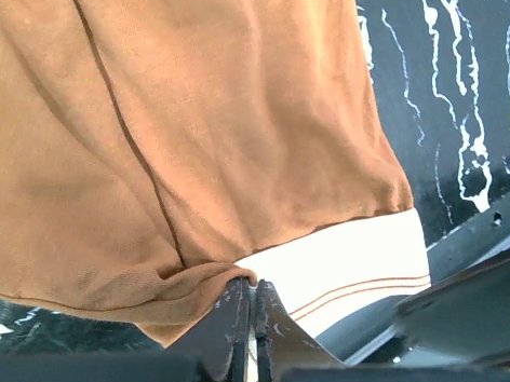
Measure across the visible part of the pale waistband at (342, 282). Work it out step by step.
Actual size ≈ 3.6 cm
Edges: (323, 230), (353, 311)
Apparent size = sqrt((353 - 323)^2 + (311 - 230)^2) = 86 px
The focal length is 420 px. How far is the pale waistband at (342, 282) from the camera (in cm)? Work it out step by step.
Depth = focal length * actual size / apparent size = 420 * 3.6 / 86 = 17.6 cm
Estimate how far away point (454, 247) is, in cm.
23.5
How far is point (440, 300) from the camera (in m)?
0.125
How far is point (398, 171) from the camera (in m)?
0.167
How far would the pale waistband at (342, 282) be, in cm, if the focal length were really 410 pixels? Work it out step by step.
Depth = focal length * actual size / apparent size = 410 * 3.6 / 86 = 17.2 cm
